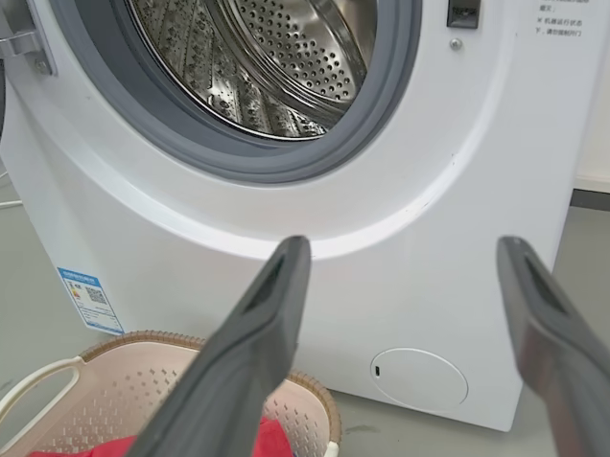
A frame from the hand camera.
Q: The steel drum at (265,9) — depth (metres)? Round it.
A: 0.76
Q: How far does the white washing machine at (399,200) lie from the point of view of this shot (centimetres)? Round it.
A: 42
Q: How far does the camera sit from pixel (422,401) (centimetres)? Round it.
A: 55
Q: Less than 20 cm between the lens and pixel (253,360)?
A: yes
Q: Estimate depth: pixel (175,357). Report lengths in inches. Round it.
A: 22
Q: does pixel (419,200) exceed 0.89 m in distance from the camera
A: no
